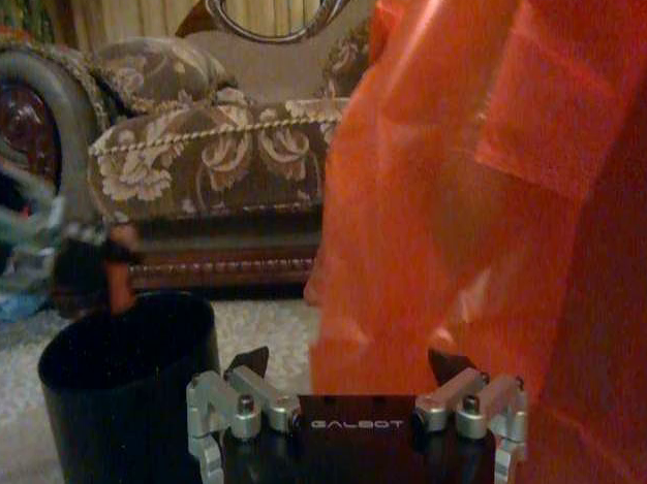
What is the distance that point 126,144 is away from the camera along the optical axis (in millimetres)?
897

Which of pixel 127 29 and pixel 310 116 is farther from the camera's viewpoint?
pixel 127 29

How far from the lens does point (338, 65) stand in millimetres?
1469

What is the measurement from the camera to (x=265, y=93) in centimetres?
166.0

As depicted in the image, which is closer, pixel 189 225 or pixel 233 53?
pixel 189 225

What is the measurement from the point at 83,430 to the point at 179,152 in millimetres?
618

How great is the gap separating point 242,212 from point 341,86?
751mm

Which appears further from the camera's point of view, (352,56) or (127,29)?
(127,29)

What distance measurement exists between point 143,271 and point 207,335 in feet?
2.268

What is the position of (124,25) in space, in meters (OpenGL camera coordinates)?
(-1.340, 1.097, -2.274)

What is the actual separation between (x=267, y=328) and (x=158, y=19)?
6.780ft

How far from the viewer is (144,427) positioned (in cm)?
40.4

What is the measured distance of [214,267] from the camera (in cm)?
103.6

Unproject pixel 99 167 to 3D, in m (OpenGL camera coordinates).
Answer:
(-0.598, 0.149, -0.901)

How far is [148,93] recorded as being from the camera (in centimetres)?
98.0

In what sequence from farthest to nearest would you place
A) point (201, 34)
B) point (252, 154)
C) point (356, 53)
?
point (201, 34)
point (356, 53)
point (252, 154)

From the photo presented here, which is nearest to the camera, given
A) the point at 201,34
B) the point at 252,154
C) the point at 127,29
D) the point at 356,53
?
the point at 252,154

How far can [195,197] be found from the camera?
2.969 feet

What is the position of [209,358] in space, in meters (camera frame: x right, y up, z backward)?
(-0.157, -0.120, -0.462)

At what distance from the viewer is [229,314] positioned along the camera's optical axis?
3.517ft

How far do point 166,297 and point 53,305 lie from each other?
32.38 inches

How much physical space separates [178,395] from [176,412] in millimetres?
16

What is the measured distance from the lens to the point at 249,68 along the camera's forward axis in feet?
5.553
